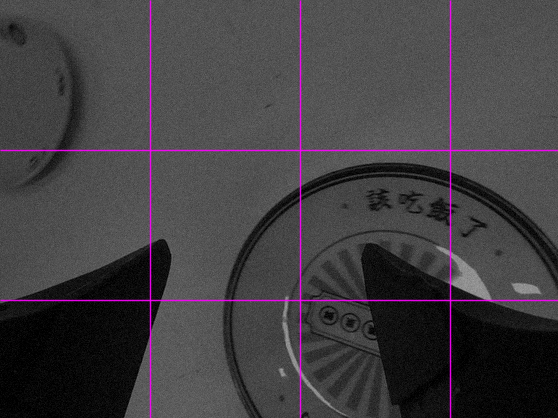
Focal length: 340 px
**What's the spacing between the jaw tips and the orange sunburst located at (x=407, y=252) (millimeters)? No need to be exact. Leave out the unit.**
101

